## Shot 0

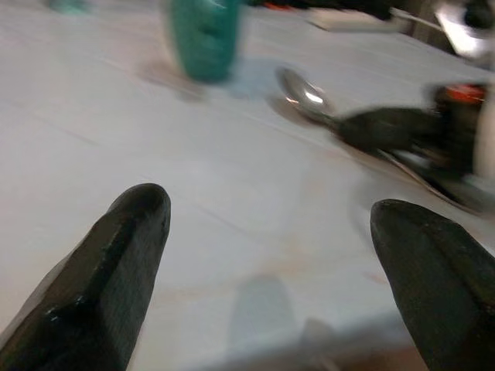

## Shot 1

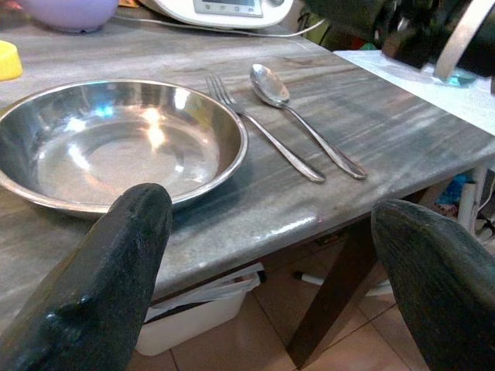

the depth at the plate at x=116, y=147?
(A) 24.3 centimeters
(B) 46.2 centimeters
A

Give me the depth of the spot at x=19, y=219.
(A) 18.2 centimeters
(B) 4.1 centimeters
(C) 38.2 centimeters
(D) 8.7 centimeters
A

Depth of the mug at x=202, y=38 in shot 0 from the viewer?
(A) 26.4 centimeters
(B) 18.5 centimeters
A

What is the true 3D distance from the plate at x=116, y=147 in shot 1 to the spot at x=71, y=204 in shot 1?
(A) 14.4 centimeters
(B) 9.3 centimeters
B

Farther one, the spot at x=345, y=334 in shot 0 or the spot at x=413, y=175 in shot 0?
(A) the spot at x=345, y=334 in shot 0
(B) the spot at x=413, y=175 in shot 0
B

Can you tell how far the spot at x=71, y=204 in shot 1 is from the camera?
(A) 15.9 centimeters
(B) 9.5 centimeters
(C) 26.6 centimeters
A

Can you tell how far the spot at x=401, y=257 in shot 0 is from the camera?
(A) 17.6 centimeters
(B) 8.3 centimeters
B

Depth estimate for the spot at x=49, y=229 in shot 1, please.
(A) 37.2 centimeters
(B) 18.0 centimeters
B

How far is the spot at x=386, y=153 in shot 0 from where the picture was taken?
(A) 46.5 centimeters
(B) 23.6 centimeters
B

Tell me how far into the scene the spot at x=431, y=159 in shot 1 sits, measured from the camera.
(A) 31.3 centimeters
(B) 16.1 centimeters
A

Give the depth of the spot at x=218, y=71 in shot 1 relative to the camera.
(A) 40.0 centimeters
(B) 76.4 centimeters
A

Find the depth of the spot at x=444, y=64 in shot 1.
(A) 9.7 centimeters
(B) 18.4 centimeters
B

